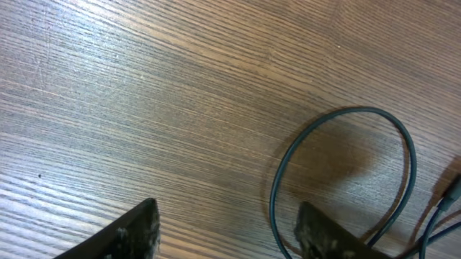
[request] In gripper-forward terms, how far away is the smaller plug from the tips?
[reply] 89 mm
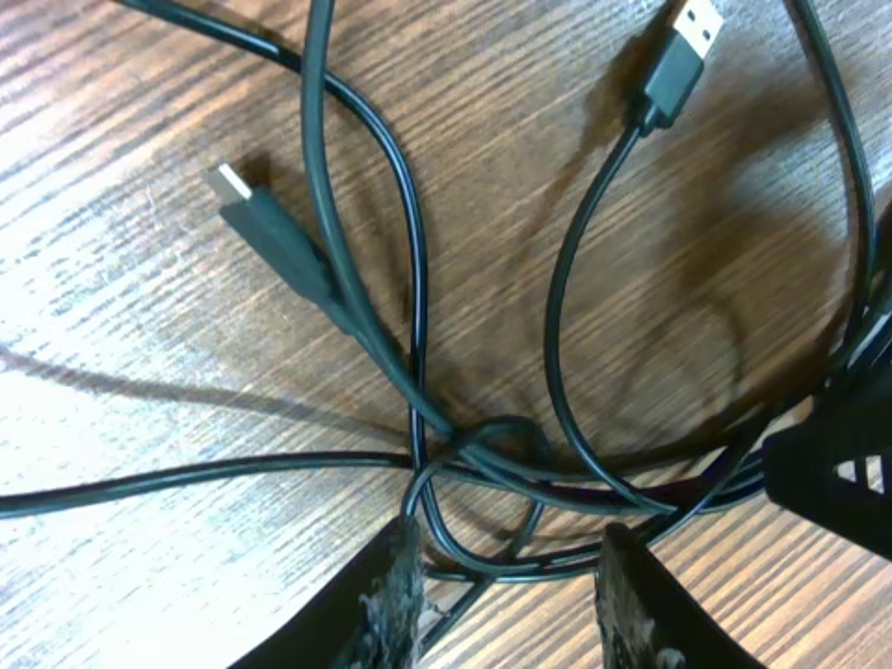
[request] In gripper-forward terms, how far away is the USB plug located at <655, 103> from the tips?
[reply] 70 mm
